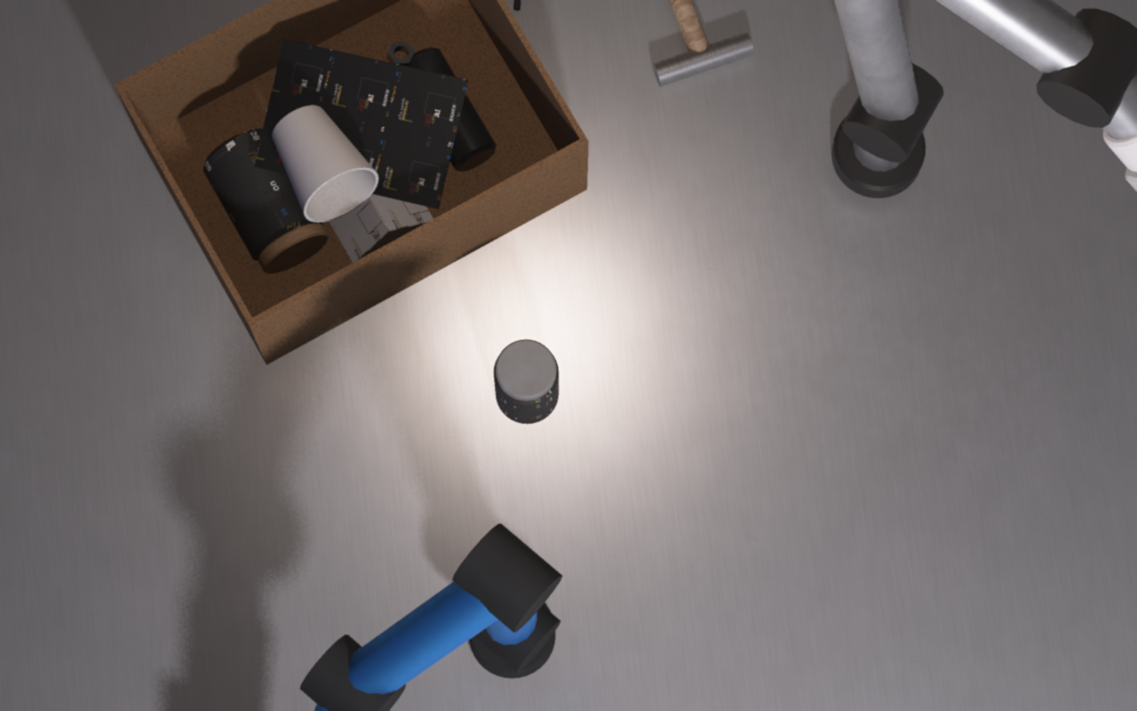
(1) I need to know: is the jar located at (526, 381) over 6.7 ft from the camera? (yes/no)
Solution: Yes.
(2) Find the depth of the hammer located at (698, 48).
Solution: The depth is 10.2 ft.
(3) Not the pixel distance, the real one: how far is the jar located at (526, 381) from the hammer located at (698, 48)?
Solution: approx 1.5 ft
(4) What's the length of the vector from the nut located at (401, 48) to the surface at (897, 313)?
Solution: Best guess: 2.0 ft.
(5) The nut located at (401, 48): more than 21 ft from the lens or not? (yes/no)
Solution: No.
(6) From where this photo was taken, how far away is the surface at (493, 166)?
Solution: It's roughly 10.2 ft from the lens.
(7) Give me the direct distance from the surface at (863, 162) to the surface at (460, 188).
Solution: Somewhere around 1.4 ft.
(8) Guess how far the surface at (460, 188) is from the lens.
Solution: 10.1 ft or so.
